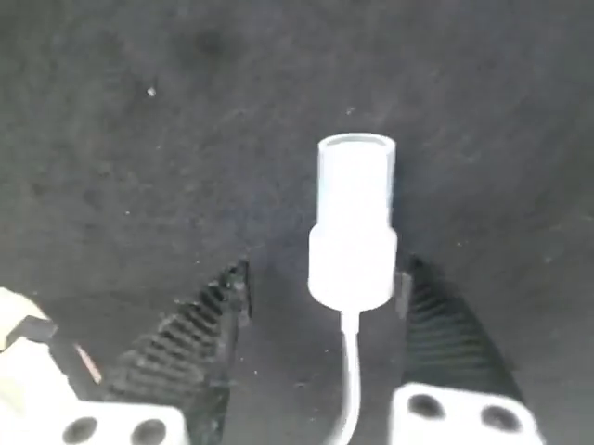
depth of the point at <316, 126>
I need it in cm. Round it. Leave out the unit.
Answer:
11
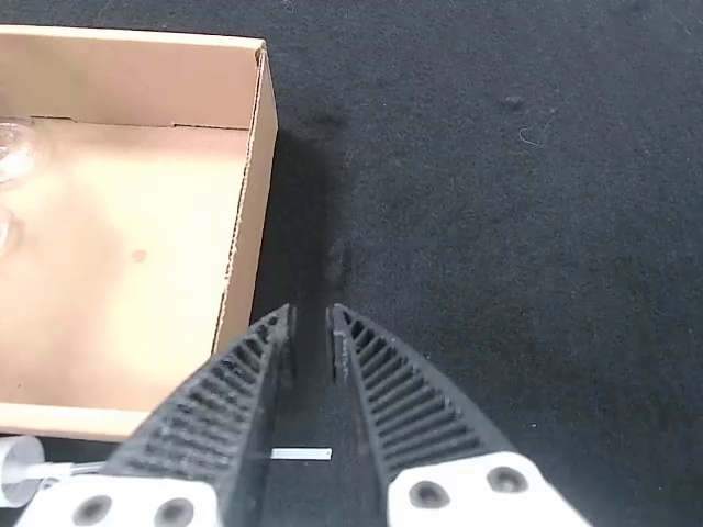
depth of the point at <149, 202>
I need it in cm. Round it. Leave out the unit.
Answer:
22
